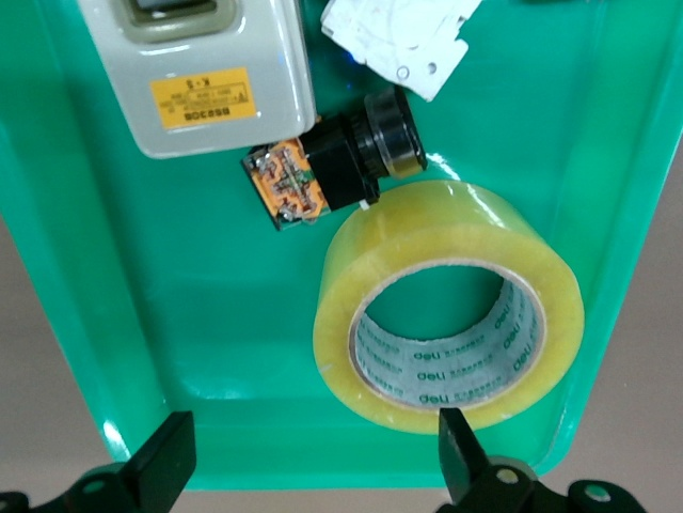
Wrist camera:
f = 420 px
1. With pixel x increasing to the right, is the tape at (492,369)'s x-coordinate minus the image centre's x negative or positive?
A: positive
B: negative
A
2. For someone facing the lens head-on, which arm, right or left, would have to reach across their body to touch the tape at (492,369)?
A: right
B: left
A
